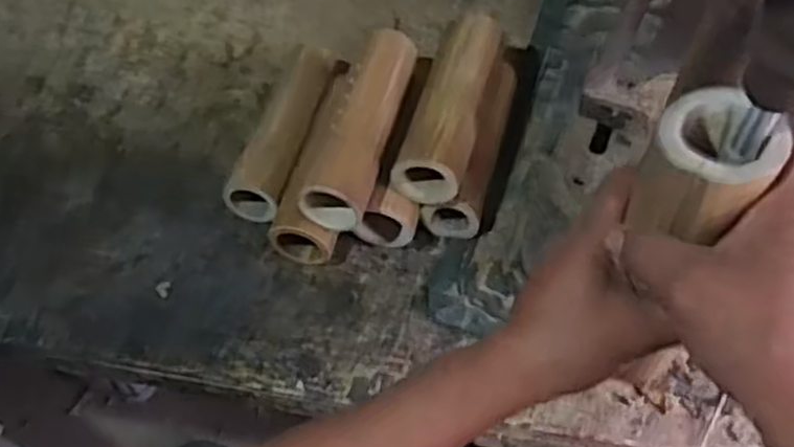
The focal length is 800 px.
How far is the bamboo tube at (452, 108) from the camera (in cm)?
68.6
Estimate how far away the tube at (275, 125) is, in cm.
74.7
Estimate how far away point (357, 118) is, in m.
0.65
